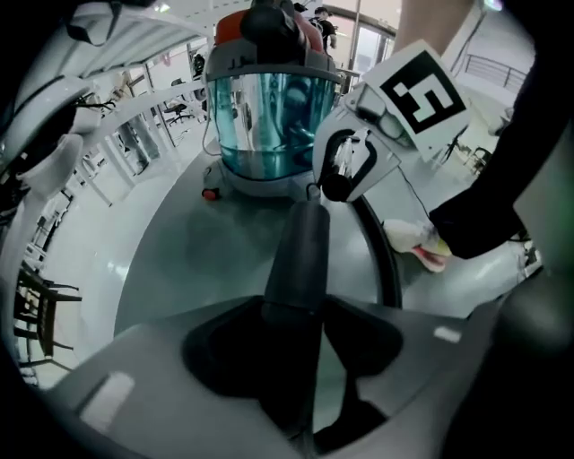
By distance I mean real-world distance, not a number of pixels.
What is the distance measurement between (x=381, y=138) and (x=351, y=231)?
265 millimetres

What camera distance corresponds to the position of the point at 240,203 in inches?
15.04

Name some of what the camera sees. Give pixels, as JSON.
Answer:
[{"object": "blue see-through bin", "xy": [268, 125]}]

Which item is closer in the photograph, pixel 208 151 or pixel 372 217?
pixel 372 217

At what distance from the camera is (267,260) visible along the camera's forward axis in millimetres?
293

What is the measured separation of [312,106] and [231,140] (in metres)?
0.176

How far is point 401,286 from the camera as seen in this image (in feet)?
0.898

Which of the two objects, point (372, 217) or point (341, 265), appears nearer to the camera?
point (341, 265)

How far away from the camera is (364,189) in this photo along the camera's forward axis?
164 mm

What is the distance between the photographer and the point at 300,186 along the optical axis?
298mm

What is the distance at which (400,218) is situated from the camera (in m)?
0.395

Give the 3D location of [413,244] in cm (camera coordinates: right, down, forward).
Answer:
(33.4, 4.3, 29.2)

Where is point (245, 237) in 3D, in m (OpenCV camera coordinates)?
(-0.111, 0.021, 0.322)

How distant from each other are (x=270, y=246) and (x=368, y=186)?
236 millimetres

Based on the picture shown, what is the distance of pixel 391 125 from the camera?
0.306 ft

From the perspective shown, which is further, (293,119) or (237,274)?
(237,274)

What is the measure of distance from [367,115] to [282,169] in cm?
22.2

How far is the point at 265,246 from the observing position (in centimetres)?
31.3
